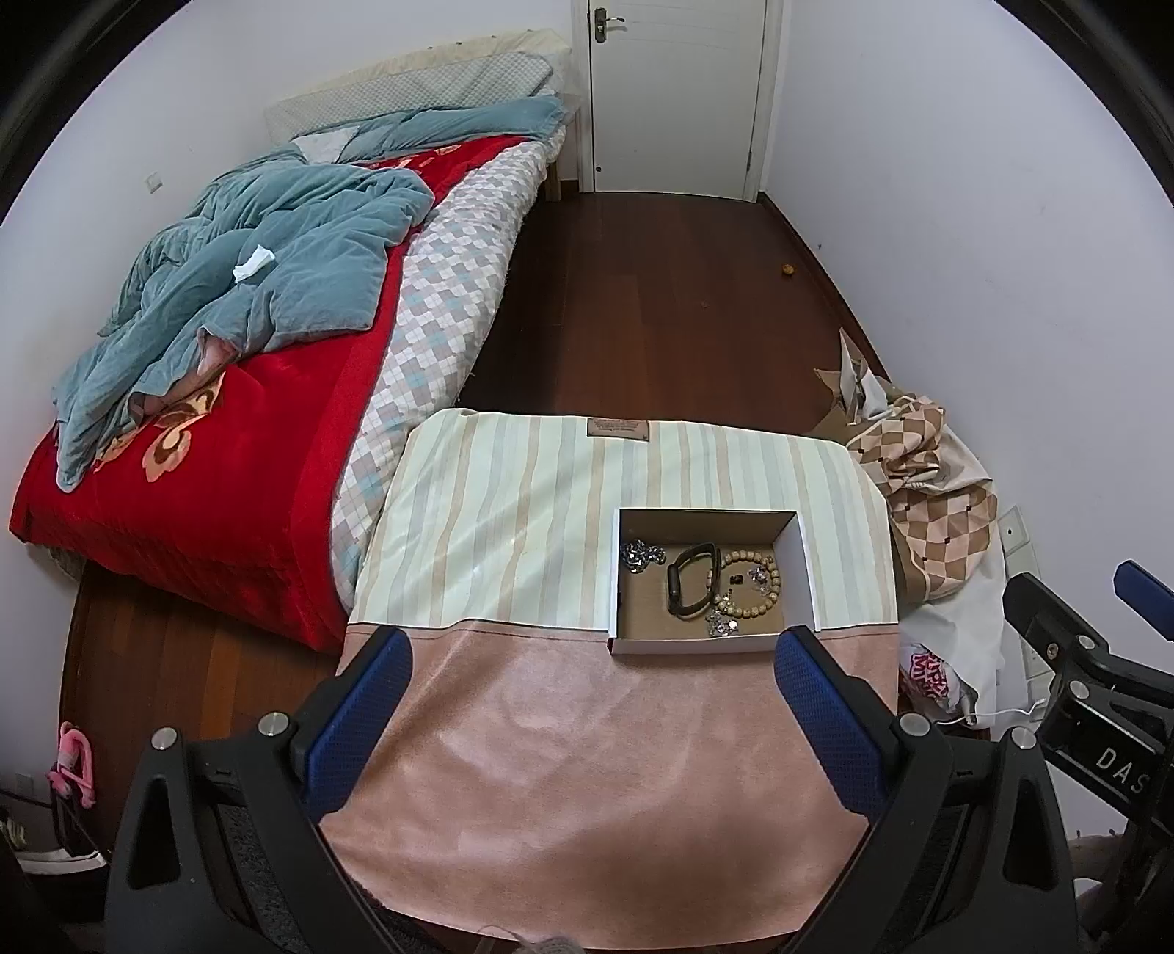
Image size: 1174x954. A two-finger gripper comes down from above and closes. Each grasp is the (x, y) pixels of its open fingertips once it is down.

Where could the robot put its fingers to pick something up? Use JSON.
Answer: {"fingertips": [[651, 596], [730, 575]]}

